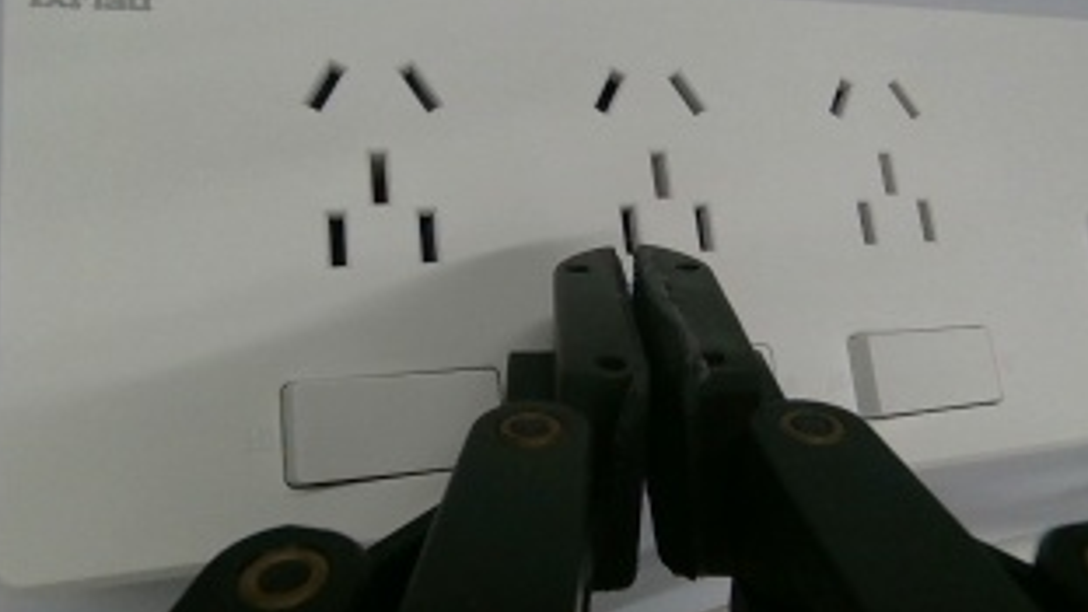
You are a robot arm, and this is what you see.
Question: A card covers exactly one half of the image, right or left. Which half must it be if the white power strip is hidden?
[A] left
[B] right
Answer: A

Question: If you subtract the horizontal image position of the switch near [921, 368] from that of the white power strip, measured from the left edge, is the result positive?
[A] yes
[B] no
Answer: B

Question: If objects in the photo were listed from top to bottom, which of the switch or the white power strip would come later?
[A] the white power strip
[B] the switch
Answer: B

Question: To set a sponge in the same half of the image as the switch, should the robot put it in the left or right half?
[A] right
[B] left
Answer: A

